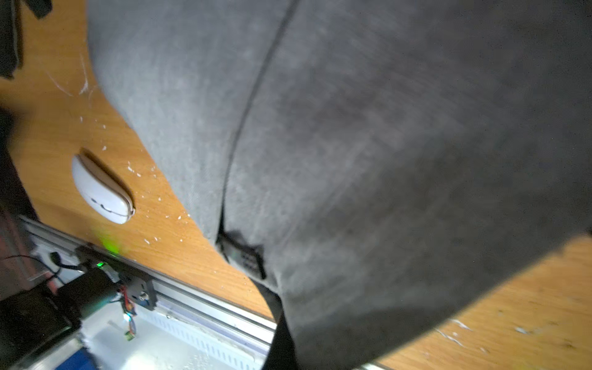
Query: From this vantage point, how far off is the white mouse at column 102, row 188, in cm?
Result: about 27.6 cm
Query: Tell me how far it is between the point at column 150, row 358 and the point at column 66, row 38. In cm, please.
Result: about 56.8 cm
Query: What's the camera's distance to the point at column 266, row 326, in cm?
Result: about 27.4 cm
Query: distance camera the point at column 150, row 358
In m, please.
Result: about 0.462 m
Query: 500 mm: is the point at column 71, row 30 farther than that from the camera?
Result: no
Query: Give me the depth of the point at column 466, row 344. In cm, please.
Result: about 17.5 cm
